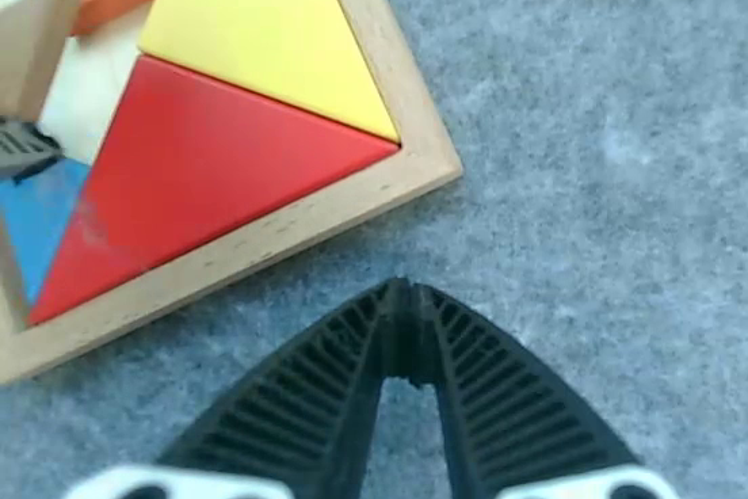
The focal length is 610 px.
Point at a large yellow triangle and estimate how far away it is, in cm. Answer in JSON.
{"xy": [245, 14], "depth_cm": 14.2}
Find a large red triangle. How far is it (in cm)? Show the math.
Pixel: (203, 156)
Edge pixels: (134, 69), (215, 237)
Size in the image = √((215 − 134)² + (237 − 69)²) = 187 px
Real size ≈ 4.5 cm
Distance from the camera = focal length × real size ÷ size in the image = 610 × 4.5 ÷ 187 = 14.7 cm
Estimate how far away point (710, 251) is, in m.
0.128
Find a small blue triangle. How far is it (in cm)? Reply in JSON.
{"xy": [37, 208], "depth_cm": 14.4}
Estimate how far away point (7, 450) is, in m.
0.148
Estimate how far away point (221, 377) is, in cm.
14.2
